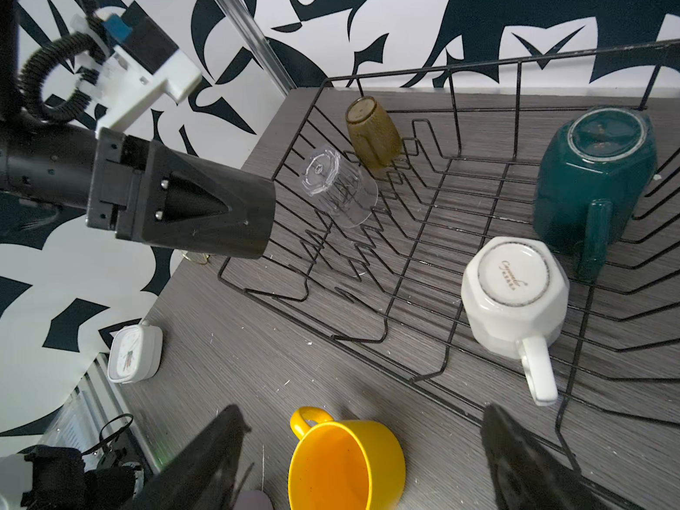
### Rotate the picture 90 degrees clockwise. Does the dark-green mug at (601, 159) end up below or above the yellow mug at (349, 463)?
below

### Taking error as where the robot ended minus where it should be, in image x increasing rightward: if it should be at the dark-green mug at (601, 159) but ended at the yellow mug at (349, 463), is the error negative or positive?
negative

